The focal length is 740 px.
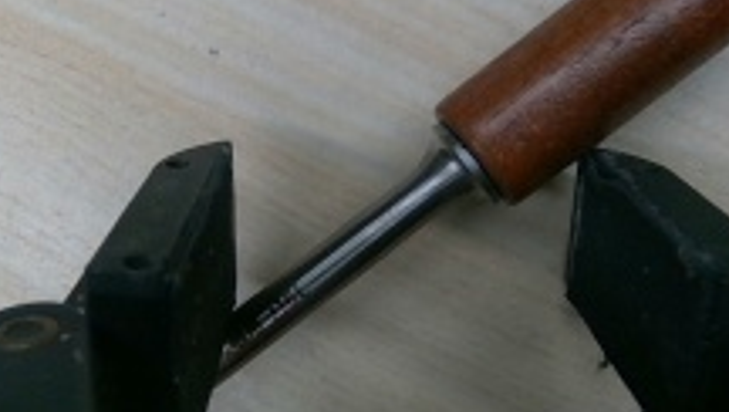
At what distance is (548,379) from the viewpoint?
0.12 m

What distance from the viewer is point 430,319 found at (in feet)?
0.39

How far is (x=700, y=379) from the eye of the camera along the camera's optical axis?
70 mm

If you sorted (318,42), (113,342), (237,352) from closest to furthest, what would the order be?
(113,342) < (237,352) < (318,42)

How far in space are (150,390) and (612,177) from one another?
0.06 m

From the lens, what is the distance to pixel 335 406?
0.394 feet

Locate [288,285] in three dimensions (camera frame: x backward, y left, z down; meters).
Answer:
(-0.089, 0.009, 0.009)

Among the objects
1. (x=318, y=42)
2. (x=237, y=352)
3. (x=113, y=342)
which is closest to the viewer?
(x=113, y=342)

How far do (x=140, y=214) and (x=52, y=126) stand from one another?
0.170 feet

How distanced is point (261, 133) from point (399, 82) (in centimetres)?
2.3

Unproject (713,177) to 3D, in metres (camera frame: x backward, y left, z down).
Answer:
(-0.114, -0.053, -0.005)

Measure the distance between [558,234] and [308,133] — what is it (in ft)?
0.14

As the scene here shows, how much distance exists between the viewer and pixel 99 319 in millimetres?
68

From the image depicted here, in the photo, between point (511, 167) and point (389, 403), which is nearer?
point (511, 167)

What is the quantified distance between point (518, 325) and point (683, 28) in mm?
53

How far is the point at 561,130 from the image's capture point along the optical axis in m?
0.09

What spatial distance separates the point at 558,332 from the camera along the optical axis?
11.7 cm

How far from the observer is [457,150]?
0.285ft

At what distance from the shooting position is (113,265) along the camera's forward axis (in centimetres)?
6.8

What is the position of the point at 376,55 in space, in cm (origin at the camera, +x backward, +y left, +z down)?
(-11.5, -0.2, -2.4)

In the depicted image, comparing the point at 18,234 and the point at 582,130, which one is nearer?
the point at 582,130

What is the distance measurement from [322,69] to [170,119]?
2.6cm

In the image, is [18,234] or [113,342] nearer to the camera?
[113,342]
